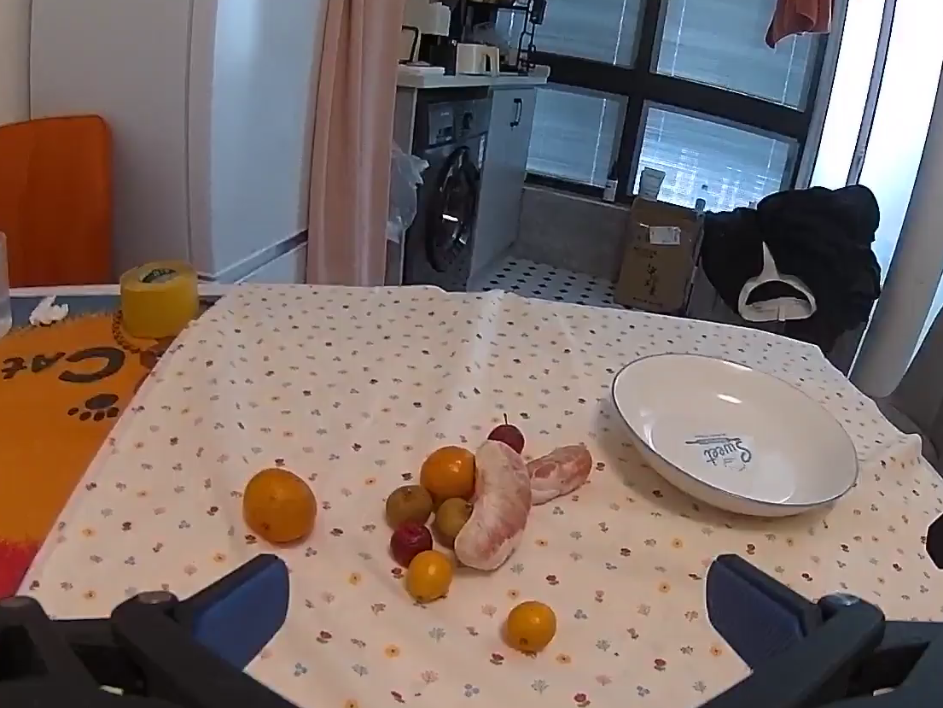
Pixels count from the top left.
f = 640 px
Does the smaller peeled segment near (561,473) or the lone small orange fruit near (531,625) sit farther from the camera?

the smaller peeled segment

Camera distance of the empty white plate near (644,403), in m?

0.507 m

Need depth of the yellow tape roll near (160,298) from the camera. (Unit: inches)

20.6 in

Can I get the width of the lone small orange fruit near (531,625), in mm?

27 mm

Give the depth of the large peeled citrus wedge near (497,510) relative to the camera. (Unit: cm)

36.3 cm

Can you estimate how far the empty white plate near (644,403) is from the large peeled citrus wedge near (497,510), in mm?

197 mm

